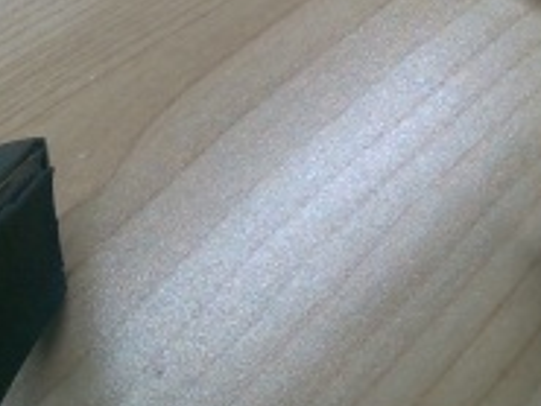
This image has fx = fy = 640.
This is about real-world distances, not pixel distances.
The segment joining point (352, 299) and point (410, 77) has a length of 4.5 cm.
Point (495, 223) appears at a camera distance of 11.0 cm.
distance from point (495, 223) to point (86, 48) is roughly 8.3 cm
